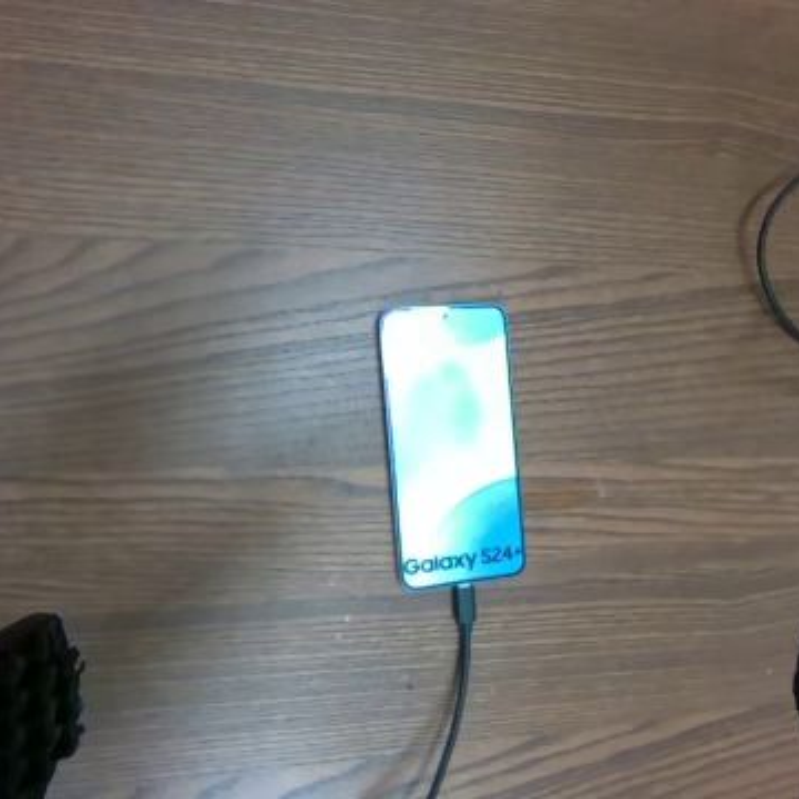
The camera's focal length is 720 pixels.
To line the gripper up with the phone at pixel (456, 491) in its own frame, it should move 2 cm right and 15 cm down.
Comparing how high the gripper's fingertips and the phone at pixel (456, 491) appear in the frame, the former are lower.
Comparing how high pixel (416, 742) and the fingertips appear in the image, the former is lower.
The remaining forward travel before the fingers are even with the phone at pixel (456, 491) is 28 cm.
